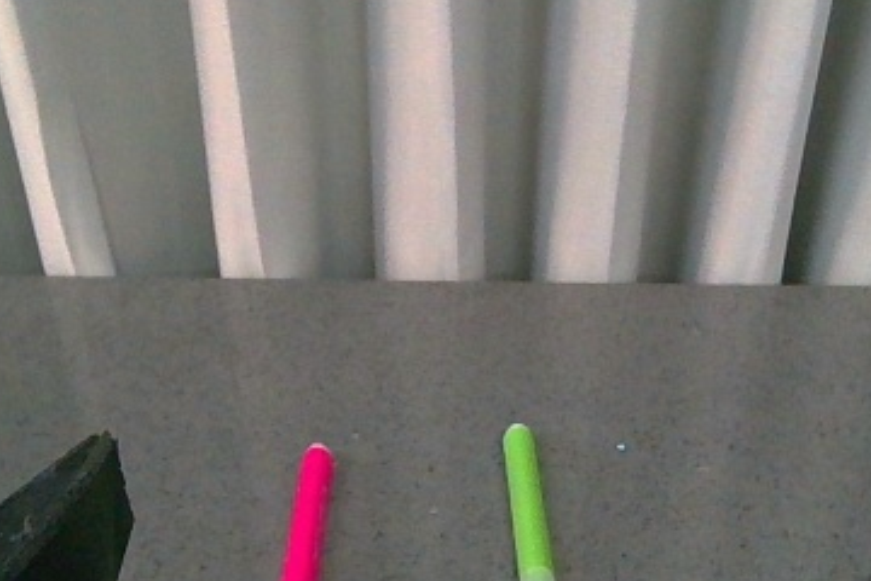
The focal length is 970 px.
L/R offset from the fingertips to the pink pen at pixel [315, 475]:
left by 2.5in
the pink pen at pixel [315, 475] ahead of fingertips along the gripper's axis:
11.0in
